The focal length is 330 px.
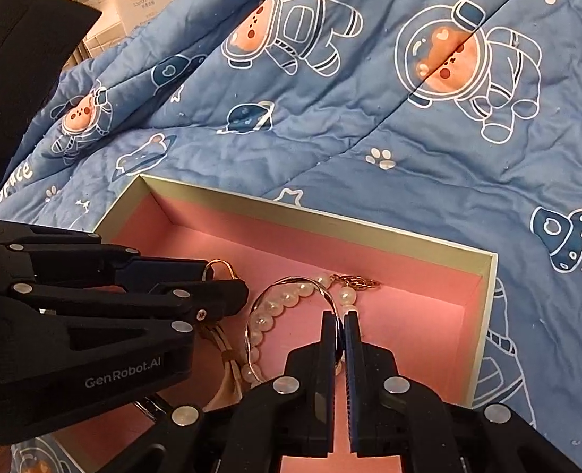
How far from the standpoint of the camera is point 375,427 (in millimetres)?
66

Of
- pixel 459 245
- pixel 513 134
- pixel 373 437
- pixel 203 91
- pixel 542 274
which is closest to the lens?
pixel 373 437

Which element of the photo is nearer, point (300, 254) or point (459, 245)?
point (459, 245)

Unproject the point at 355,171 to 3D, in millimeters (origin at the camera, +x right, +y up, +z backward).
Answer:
(42, 43, -209)

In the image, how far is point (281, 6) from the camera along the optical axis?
0.626 ft

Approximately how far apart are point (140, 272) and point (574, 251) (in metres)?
0.24

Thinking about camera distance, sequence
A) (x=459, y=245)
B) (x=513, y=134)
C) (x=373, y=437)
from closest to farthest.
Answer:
(x=373, y=437), (x=459, y=245), (x=513, y=134)

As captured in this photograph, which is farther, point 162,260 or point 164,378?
point 162,260

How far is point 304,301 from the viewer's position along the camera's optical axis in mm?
165

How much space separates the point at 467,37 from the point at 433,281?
0.16 m

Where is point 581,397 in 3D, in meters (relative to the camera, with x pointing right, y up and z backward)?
(0.140, -0.082, -0.098)

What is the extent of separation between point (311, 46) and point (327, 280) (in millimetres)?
163

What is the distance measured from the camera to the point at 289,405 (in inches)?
2.85

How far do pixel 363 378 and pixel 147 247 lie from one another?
17.4cm

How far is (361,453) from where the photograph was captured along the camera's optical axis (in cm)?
6.3

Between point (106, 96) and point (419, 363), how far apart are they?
12.96 inches

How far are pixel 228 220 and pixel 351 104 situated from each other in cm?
12.4

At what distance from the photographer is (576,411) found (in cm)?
9.5

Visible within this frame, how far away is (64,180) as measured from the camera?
28.0cm

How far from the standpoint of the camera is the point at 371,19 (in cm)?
17.8

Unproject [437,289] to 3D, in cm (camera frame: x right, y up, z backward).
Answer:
(6.9, -2.6, -14.3)

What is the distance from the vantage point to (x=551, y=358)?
11.5cm

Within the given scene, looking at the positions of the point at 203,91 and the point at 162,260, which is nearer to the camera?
the point at 162,260
